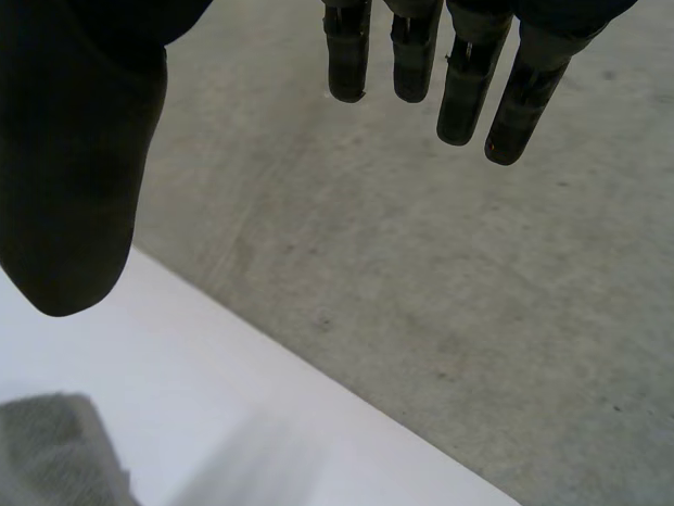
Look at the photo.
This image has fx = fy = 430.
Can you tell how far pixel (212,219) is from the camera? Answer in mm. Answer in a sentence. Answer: That's 733 millimeters.
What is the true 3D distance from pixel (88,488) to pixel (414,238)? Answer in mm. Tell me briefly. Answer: About 503 millimeters apart.
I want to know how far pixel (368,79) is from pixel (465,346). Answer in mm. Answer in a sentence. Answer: I'd say 437 millimeters.
